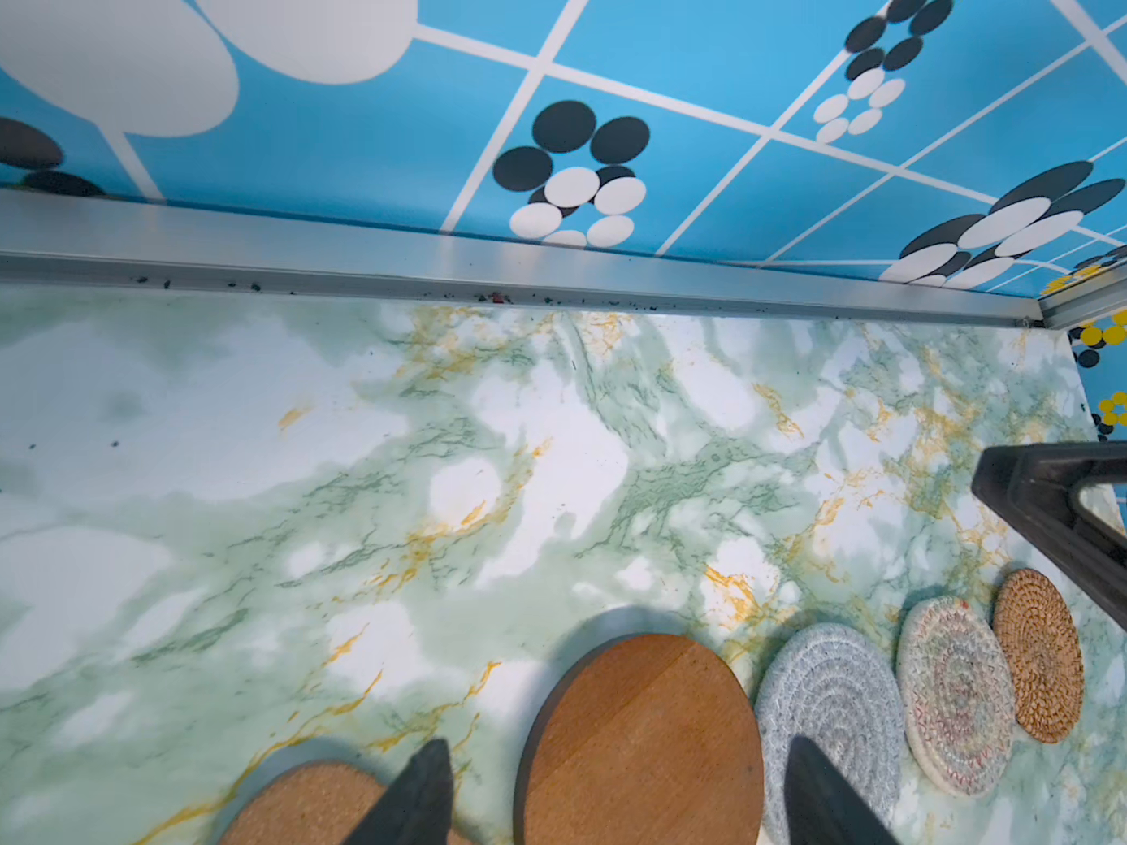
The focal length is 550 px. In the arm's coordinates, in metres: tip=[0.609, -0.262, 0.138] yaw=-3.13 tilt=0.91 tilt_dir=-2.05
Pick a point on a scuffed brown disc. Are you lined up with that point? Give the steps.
Scuffed brown disc: pixel (639, 773)
Going straight down, the gripper lands at: (436, 703)
Error right in the image ≈ 0.078 m
Error up in the image ≈ -0.027 m
Image right, in the arm's axes = (cos(yaw), sin(yaw)) = (cos(-3.13), sin(-3.13)) = (-1.000, -0.012)
Image up, in the arm's axes = (-sin(yaw), cos(yaw)) = (0.012, -1.000)
Move = error right * image right + error up * image up = 0.078 * (-1.000, -0.012) + (-0.027) * (0.012, -1.000) = (-0.078, 0.026) m
Target = tip + move = (0.609, -0.262) + (-0.078, 0.026) = (0.531, -0.236) m
Length of the move = sqrt((-0.078)^2 + 0.026^2) = 0.082 m
Lined up (within 0.02 m)? 0.082 >= 0.02, so no
